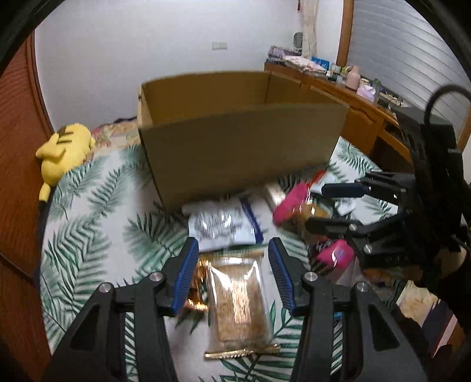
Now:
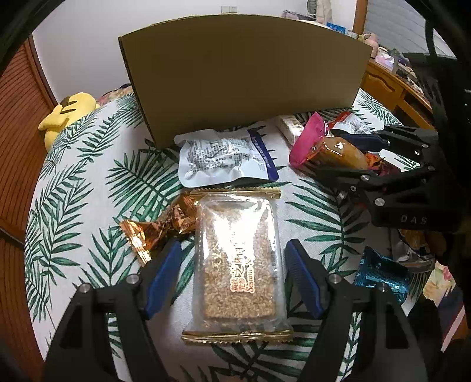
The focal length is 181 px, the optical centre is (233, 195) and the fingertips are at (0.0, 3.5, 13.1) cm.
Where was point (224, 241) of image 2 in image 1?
[228, 291]
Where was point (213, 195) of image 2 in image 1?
[217, 260]
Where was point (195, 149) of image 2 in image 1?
[200, 220]
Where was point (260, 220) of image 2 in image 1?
[251, 274]
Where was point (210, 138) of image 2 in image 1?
[211, 209]
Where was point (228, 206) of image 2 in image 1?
[228, 267]
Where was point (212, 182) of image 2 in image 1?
[214, 247]
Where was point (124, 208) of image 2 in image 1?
[144, 263]
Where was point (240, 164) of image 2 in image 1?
[235, 233]
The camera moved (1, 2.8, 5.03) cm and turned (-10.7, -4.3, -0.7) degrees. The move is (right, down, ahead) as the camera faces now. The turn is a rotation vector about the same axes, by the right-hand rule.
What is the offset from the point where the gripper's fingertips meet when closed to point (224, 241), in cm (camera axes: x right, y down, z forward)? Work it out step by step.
In image 1: (228, 291)
Lens distortion: too large to triangulate
Estimated depth ~ 10.7 cm
Right of the camera = (x - centre x) * depth / focal length = (224 - 233) * 10.7 / 181 = -0.5 cm
Down from the camera = (y - centre y) * depth / focal length = (241 - 195) * 10.7 / 181 = 2.7 cm
From the fingertips = (right, down, depth) - fingertips = (-0.5, 2.7, 10.7) - (0.0, 3.5, 13.1) = (-0.5, -0.8, -2.4) cm
If I closed now, would that point be between the fingertips? maybe
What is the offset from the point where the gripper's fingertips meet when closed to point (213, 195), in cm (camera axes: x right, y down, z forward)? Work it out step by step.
In image 1: (217, 260)
Lens distortion: too large to triangulate
Estimated depth ~ 12.6 cm
Right of the camera = (x - centre x) * depth / focal length = (213 - 233) * 12.6 / 181 = -1.4 cm
Down from the camera = (y - centre y) * depth / focal length = (195 - 195) * 12.6 / 181 = 0.0 cm
From the fingertips = (right, down, depth) - fingertips = (-1.4, 0.0, 12.6) - (0.0, 3.5, 13.1) = (-1.4, -3.5, -0.5) cm
If I closed now, would that point be between the fingertips? no
